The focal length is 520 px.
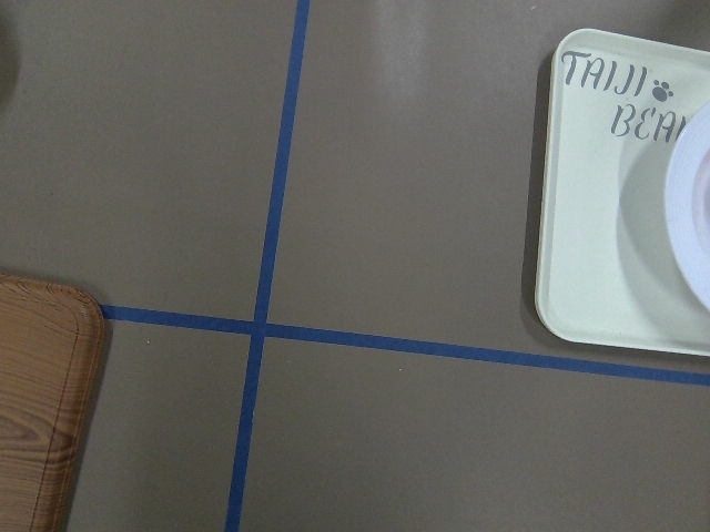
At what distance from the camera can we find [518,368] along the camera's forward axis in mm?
416

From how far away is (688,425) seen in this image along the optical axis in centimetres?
43.1

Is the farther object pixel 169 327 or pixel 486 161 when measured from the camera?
pixel 486 161

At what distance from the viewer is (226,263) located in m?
0.394

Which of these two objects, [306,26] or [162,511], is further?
[306,26]

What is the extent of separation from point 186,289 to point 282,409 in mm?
115

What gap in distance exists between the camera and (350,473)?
0.391m

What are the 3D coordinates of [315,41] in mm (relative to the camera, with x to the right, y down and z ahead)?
(-33, -185, 420)

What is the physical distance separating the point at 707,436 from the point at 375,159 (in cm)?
36.3

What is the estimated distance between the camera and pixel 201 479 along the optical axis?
37.7cm

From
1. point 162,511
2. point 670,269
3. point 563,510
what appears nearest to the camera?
point 162,511

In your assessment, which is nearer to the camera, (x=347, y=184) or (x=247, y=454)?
(x=247, y=454)

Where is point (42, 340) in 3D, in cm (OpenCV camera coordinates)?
(-21.8, 5.0, 35.9)

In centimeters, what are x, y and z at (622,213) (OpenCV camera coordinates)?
(22.8, -4.8, 43.9)

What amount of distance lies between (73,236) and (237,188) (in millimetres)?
125

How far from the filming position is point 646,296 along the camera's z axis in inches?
17.12

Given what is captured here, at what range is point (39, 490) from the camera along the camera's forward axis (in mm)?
350

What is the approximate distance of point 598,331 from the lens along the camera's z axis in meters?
0.425

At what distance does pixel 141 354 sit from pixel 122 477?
0.088 m

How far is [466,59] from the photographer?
1.428 ft

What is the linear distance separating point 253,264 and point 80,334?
13.0cm

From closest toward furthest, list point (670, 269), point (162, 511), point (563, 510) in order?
point (162, 511) < point (563, 510) < point (670, 269)

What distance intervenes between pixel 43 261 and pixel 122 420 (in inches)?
5.12
